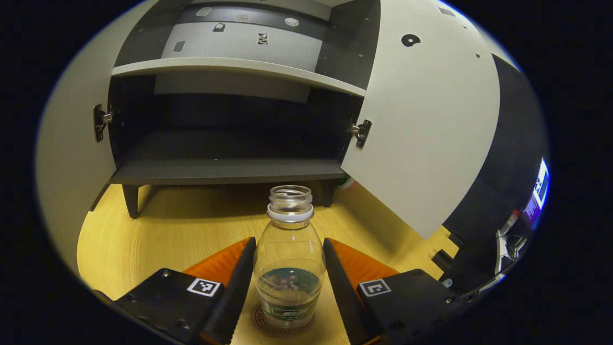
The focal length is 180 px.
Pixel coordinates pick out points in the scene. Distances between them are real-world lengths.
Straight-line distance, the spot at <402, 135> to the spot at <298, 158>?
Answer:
20.3 centimetres
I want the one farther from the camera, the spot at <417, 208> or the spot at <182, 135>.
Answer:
the spot at <182, 135>
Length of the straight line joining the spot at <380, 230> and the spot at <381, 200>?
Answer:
14.8 centimetres
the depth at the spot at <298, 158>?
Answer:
34.5 centimetres
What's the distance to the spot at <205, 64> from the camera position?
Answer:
14.9 centimetres
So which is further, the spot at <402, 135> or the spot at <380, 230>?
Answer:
the spot at <380, 230>
